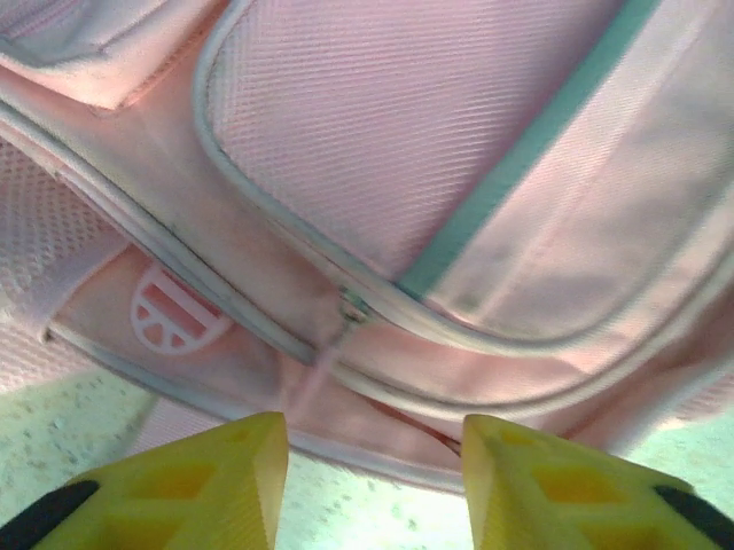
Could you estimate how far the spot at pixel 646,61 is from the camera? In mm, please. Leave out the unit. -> 145
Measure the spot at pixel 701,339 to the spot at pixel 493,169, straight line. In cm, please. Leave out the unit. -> 11.7
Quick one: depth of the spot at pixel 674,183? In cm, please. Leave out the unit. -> 14.5
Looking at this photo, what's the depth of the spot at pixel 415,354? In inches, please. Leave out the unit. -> 5.6
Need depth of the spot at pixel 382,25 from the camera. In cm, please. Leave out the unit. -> 13.7
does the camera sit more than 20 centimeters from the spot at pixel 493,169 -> No.
